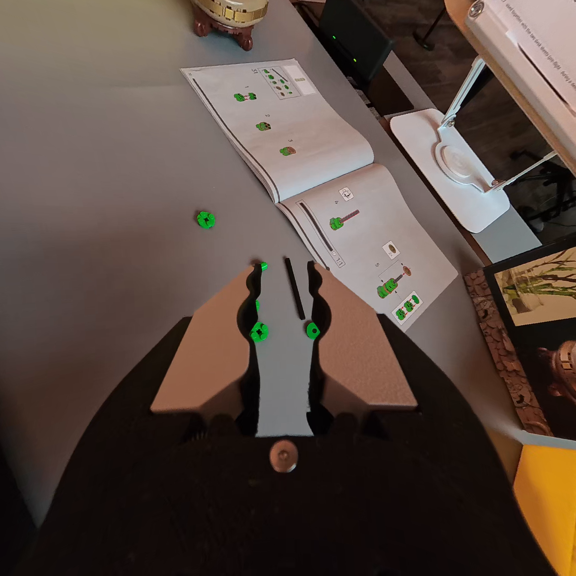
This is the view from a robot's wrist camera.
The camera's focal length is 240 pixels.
Let me know the depth of point 412,194. (in centimetres) Roughly is fine. Just the number. -> 35
Depth estimate for point 275,88, please. (in centimetres) Roughly is fine. Just the number. -> 32
Depth reading at point 102,103, in centimetres? Roughly is fine. Just the number. -> 23
Work out how far point 3,362 is from the camera's viewpoint. (in centimetres) Roughly is fine. Just the number. -> 15
Distance of point 122,357 from the lens, in centimetres? Roughly is fine. Just the number. -> 17
Pick the farther one: point 441,71 or point 39,94. -> point 441,71
